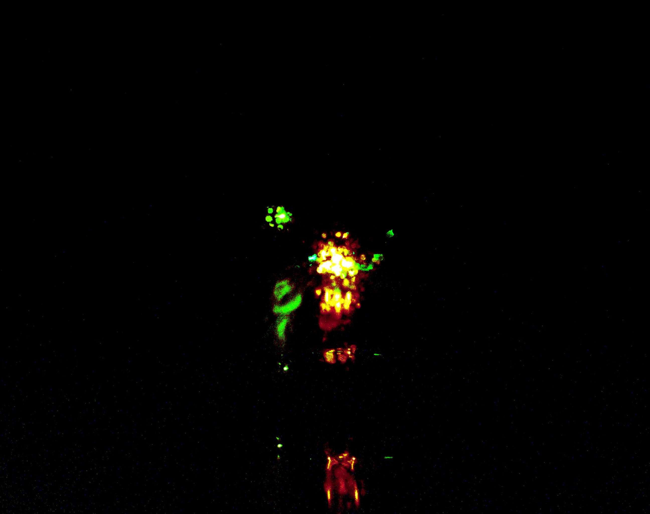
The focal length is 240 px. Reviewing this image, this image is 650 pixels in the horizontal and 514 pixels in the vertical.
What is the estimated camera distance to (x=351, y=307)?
701cm

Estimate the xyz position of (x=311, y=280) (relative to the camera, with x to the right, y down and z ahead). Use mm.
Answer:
(-1134, 1560, 15272)

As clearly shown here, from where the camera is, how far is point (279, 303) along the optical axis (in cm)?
782

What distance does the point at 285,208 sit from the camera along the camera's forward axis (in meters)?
25.5

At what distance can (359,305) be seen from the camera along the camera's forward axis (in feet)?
24.7

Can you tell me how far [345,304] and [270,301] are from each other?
267cm

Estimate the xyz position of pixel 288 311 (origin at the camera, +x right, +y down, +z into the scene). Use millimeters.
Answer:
(-1141, 1532, 6721)

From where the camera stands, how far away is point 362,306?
24.1 ft

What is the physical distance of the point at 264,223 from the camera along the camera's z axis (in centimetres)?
2446

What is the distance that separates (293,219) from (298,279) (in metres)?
14.5

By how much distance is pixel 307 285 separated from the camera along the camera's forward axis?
12.8m

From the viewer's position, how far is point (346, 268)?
15.6 meters

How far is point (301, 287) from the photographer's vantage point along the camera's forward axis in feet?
38.8

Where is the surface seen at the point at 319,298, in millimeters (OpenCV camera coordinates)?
(-350, 1523, 8857)
